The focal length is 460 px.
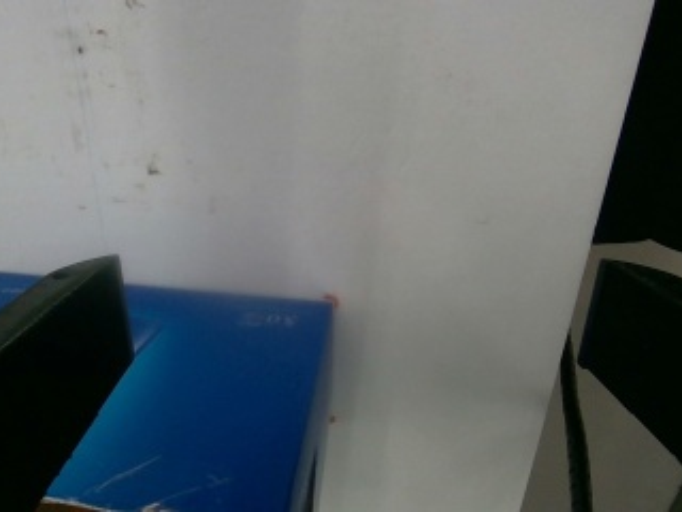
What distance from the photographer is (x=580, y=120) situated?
0.243 m

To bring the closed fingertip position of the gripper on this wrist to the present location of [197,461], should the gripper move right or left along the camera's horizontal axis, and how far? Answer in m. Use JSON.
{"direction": "left", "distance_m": 0.055}

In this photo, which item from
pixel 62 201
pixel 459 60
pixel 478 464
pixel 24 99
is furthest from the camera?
pixel 478 464

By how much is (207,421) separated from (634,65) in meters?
0.258

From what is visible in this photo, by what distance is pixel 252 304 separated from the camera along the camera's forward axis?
0.926ft

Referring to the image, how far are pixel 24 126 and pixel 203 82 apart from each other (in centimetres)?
11.9

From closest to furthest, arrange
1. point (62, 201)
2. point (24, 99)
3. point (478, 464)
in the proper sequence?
point (24, 99)
point (62, 201)
point (478, 464)

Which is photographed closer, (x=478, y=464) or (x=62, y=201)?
(x=62, y=201)

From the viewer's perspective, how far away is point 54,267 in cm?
29.8

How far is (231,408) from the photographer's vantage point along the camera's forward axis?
195 millimetres

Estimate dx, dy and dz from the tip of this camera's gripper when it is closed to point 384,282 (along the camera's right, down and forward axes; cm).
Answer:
(2.4, 1.0, 17.0)

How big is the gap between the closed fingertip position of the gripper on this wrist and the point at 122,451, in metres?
0.122

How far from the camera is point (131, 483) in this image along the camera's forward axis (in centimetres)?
15.6

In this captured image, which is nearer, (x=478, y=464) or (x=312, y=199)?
(x=312, y=199)

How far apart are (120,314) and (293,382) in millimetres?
136

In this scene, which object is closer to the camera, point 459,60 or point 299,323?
point 459,60

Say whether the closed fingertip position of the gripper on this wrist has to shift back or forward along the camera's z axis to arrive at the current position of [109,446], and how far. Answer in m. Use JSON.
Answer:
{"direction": "forward", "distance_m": 0.056}

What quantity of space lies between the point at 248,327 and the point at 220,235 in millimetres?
62

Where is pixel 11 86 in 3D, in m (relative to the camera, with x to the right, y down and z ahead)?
(-0.195, -0.100, 0.256)

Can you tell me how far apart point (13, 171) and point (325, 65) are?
20.7cm

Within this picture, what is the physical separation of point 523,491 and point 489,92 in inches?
10.59

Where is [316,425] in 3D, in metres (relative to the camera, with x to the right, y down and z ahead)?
(-0.013, 0.085, 0.231)

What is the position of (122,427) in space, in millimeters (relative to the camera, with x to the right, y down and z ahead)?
(-88, 69, 179)

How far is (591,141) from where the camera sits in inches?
9.70

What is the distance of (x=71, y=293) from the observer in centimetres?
7.3

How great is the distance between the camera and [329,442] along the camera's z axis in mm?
331

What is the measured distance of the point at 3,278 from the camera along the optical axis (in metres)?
0.293
